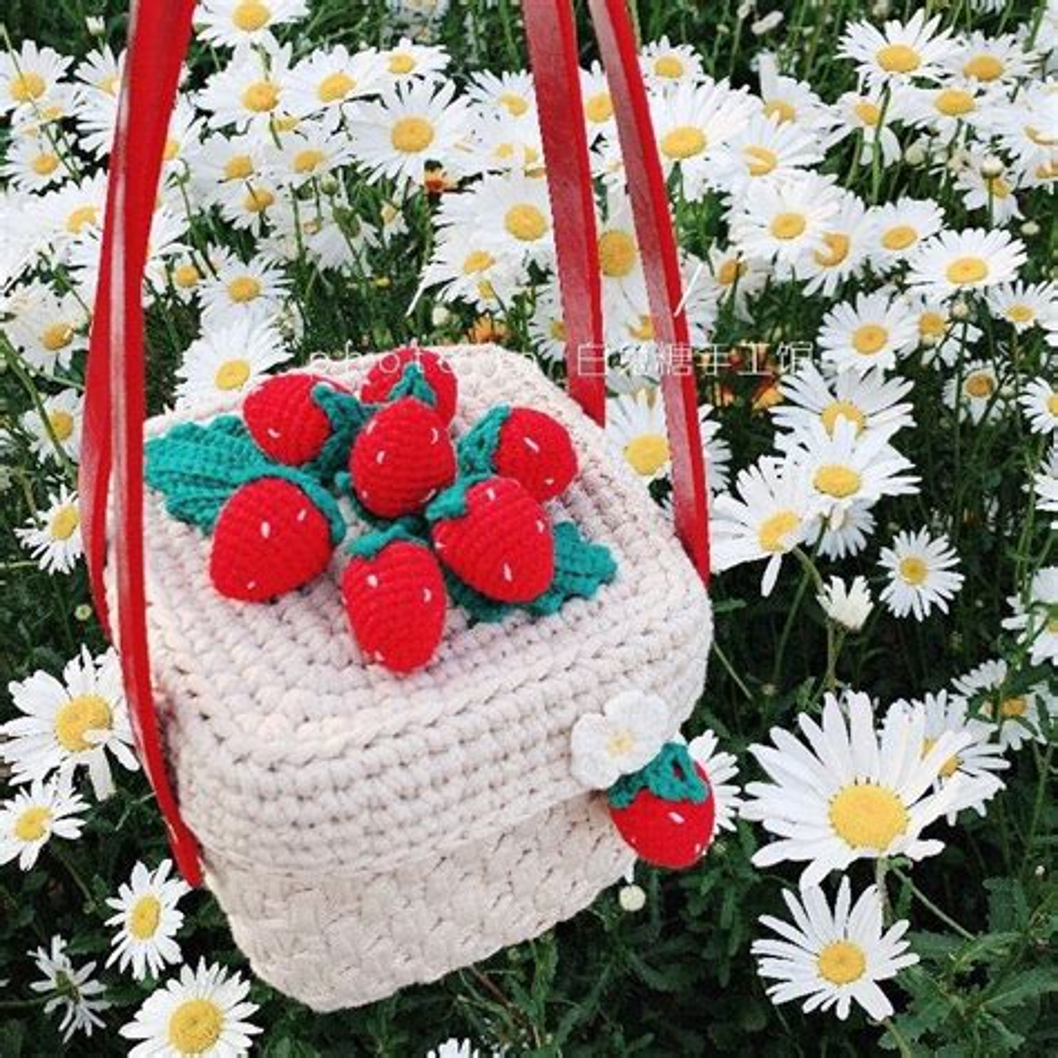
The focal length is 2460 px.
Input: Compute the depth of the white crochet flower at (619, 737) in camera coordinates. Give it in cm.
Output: Roughly 67.8 centimetres.
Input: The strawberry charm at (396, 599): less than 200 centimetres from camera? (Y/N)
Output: Y
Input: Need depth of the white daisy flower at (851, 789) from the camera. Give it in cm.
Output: 81.3 centimetres or so.
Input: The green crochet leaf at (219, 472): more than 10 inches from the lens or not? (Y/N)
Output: Y
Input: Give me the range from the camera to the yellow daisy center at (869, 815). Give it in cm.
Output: I'd say 80.2 centimetres.
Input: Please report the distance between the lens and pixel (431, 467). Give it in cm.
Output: Roughly 68.9 centimetres.
